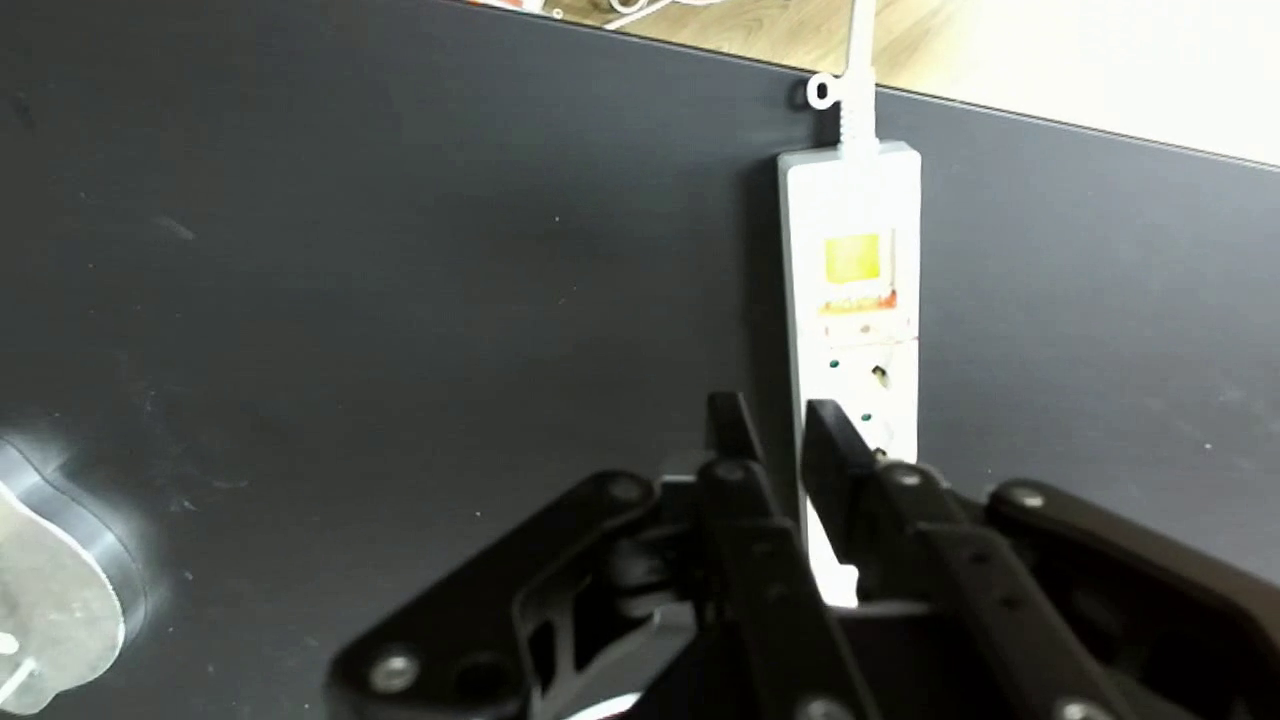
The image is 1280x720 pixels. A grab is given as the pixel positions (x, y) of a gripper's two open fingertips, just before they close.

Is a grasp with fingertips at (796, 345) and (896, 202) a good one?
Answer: No

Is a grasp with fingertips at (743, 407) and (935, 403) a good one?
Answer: No

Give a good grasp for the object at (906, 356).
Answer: [[761, 287], [927, 267]]

